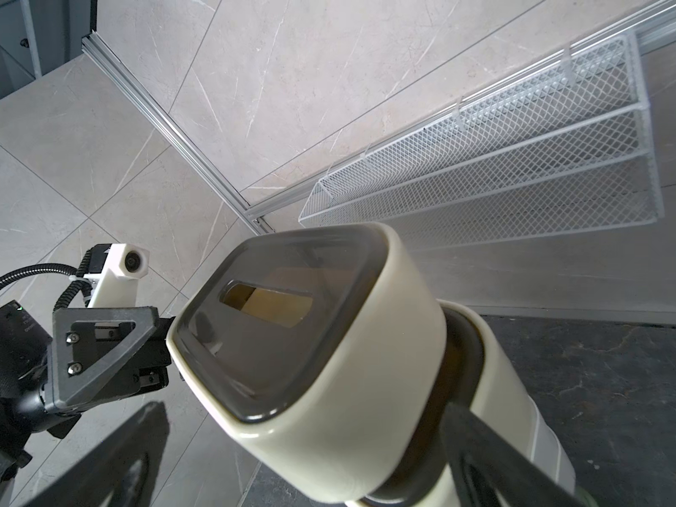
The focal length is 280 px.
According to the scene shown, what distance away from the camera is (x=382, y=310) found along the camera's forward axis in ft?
0.381

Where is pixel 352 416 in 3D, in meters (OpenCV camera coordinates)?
(0.005, 0.057, 0.107)

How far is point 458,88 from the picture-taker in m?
0.389

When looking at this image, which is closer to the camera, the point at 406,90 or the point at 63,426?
the point at 63,426

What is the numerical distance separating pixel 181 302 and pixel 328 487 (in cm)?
71.2

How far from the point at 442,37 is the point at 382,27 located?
0.250 feet

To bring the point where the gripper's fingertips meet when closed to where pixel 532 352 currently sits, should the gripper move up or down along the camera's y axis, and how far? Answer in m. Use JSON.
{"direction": "down", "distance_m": 0.118}

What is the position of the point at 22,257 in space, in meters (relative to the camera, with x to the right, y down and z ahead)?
(-0.627, 0.007, 0.499)

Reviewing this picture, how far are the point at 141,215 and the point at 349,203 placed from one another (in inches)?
20.23

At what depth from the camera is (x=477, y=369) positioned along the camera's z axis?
14.5cm

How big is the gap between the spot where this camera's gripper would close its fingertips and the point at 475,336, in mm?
101

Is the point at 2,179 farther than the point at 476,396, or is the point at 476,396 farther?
the point at 2,179

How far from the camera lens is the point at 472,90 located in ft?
1.258

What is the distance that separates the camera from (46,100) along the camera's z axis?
548mm

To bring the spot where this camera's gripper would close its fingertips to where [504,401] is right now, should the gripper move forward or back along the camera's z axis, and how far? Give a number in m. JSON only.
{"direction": "forward", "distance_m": 0.055}

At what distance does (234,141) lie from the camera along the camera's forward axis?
0.656 metres

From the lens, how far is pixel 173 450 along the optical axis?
0.653 meters

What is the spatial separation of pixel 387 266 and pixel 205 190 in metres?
0.778

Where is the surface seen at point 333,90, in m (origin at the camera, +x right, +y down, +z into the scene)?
(-0.011, -0.247, 0.463)

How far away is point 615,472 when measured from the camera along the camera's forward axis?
1.357 ft

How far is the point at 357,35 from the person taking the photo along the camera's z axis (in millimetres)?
391

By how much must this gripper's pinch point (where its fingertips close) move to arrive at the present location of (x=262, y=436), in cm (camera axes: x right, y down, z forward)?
(-1.7, 1.0, 0.3)

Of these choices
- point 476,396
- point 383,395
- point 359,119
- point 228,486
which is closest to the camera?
point 383,395

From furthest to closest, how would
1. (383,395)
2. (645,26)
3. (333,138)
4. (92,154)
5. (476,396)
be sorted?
(92,154) > (333,138) > (645,26) > (476,396) > (383,395)

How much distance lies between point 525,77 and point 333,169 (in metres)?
0.310

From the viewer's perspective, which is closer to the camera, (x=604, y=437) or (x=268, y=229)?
(x=604, y=437)

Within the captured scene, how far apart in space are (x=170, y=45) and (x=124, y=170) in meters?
0.289
